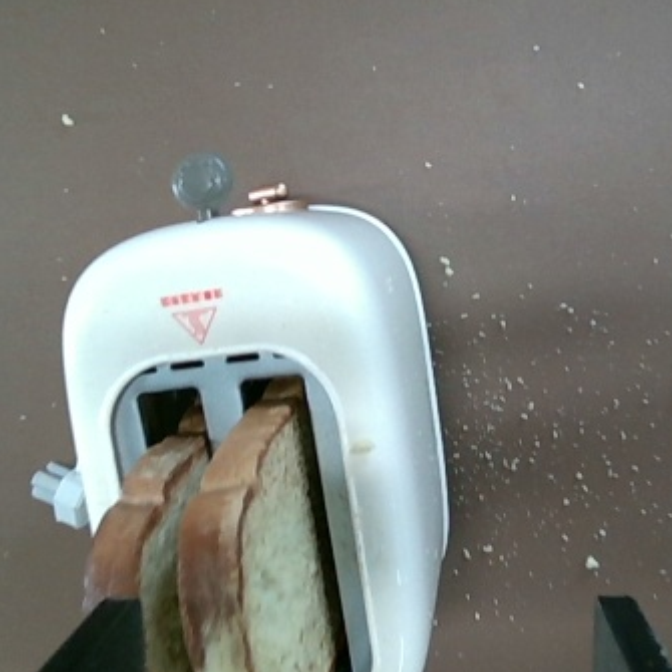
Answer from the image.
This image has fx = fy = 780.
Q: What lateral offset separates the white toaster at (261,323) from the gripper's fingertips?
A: Approximately 4.9 centimetres to the left.
